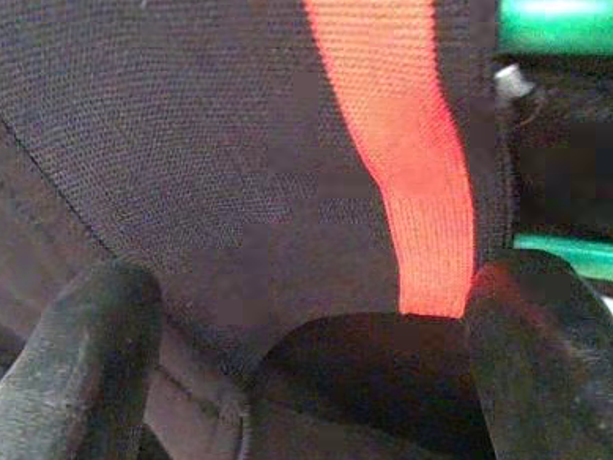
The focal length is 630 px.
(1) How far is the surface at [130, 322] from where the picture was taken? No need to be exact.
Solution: 74mm
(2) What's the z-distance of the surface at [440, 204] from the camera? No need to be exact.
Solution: 91mm
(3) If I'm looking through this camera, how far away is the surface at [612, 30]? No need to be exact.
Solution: 83mm
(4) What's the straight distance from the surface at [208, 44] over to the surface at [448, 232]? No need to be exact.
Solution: 44mm
